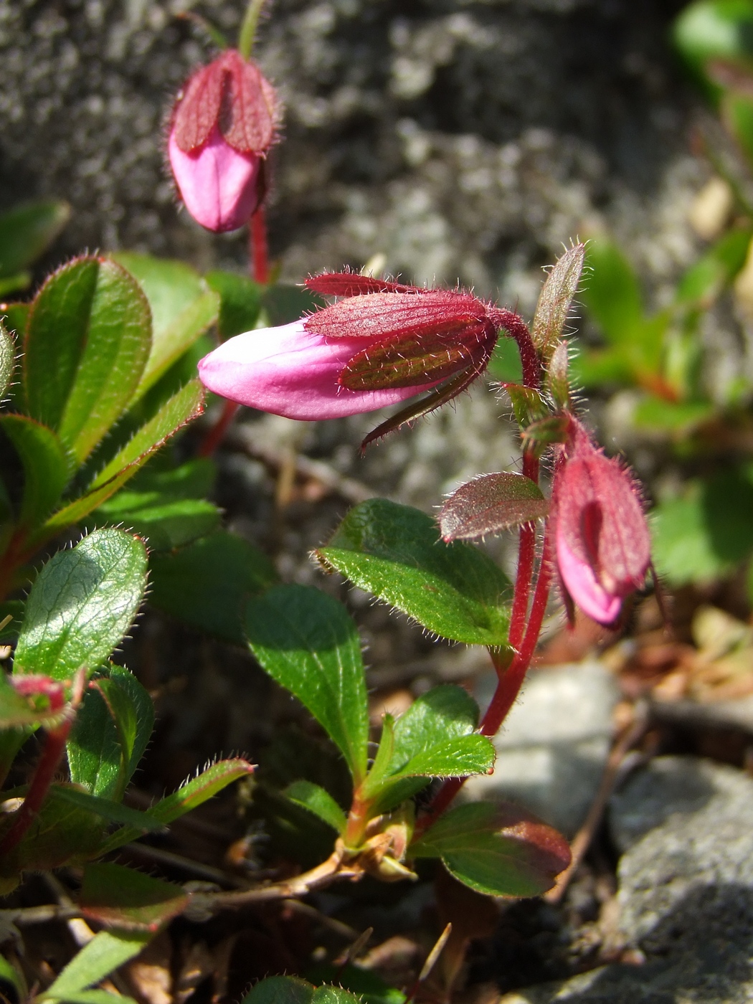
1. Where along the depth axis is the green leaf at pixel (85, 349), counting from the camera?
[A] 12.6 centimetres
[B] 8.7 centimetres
B
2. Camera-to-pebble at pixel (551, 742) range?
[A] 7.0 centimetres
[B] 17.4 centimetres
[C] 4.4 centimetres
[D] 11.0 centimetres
D
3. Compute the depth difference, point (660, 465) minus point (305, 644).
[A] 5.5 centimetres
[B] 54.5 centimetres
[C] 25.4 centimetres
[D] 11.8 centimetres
A
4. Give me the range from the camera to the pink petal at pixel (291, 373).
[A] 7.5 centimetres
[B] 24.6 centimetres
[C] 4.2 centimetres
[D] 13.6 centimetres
A
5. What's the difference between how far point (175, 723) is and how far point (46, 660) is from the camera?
2.8 centimetres
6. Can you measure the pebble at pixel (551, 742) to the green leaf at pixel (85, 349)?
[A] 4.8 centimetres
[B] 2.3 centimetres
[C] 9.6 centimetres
A
